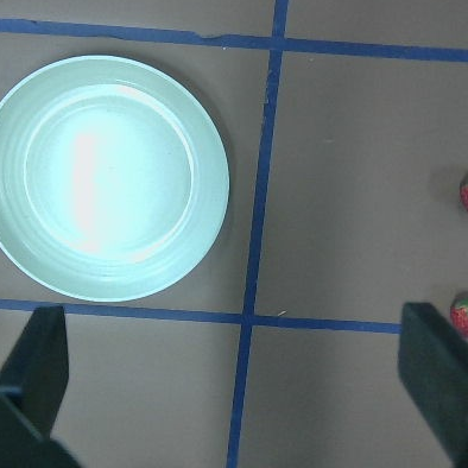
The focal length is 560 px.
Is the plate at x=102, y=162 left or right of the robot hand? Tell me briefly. The answer is left.
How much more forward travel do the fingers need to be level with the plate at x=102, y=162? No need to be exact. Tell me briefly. About 29 centimeters, forward only.
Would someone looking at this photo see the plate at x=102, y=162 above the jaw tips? Yes.
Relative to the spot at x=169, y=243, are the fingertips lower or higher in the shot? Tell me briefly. The fingertips are lower in the shot.
